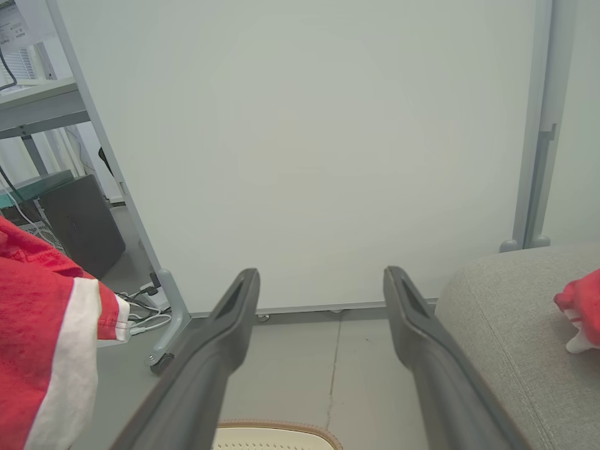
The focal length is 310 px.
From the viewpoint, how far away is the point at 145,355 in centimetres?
94.8

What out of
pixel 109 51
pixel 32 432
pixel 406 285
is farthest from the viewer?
pixel 109 51

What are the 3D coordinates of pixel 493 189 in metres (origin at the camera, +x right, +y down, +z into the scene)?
(0.451, -0.084, 0.694)

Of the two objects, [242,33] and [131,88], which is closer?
[242,33]

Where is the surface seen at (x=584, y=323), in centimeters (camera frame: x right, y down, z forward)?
(23.9, 8.2, 23.3)

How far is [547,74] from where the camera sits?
59.8 centimetres

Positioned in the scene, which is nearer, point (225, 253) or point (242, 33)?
point (242, 33)

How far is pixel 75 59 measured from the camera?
72.4cm

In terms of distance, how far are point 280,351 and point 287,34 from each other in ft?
2.538

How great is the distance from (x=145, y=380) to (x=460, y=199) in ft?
3.155

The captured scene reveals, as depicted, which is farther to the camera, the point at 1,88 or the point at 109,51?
the point at 1,88

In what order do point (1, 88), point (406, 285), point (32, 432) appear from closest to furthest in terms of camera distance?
point (406, 285) < point (32, 432) < point (1, 88)

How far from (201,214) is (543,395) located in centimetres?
77.8

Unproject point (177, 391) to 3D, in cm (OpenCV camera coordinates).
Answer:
(-2.6, 3.5, 6.3)

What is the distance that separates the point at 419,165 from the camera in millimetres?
701

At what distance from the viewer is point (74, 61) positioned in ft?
2.352

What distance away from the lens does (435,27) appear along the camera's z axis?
600 millimetres

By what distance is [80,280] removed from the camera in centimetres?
18.7

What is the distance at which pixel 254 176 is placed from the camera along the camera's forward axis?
77.1cm

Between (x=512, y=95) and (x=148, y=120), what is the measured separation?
803 millimetres

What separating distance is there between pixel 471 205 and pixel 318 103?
431 mm

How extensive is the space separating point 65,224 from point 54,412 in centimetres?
157.5

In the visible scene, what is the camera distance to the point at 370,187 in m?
0.737
